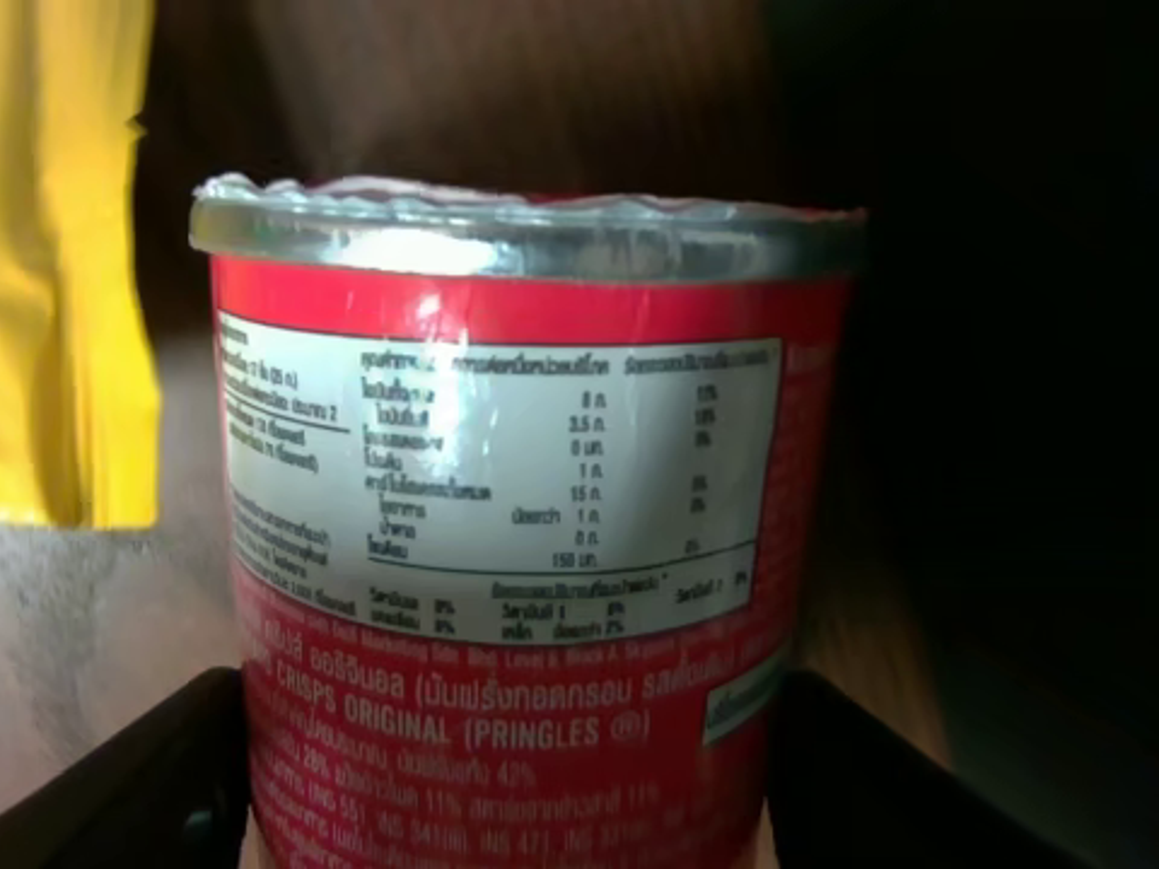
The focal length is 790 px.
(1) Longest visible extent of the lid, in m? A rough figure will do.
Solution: 0.06
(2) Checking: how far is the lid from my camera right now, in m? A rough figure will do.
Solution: 0.06
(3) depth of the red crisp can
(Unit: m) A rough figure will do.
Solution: 0.06
